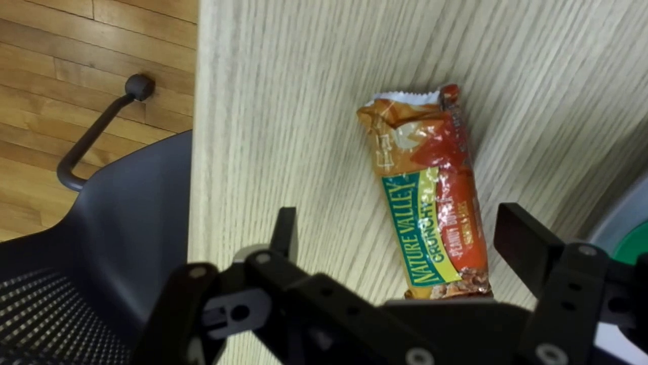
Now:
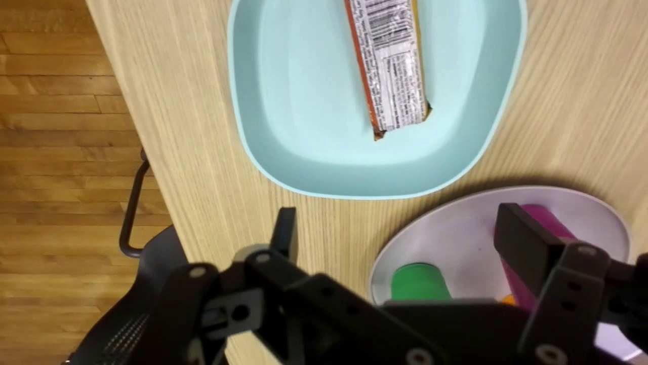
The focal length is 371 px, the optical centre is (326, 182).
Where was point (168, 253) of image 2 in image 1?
[129, 193]
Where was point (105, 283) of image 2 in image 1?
hidden
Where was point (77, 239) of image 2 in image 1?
[7, 179]
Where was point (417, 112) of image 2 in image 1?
out of view
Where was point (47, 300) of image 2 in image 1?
out of view
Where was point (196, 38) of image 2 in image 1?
out of view
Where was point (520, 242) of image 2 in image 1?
on the gripper
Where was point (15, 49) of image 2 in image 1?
out of view
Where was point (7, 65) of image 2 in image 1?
out of view
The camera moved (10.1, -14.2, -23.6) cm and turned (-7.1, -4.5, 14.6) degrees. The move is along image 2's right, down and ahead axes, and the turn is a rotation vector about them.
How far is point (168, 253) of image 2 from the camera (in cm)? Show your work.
Same point in image 1: (129, 193)
Lens distortion: small
Corrected for the turn = (129, 193) rotated by (7.1, 4.5, -14.6) degrees = (168, 192)
Shift in y = 192 - 253 = -61 px
Pixels from centre = 192 - 182 = 10 px
Depth = (focal length * move down - pixels from centre * move ahead) / shift = (371 * (-14.2) - 10 * (-23.6)) / (-61) = (-5268.2 - (-236)) / (-61) = -5032.2 / (-61) = 82.5 cm
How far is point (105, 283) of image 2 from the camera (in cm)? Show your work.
Same point in image 1: hidden, so can't triangulate
Depth ≈ 162.4 cm
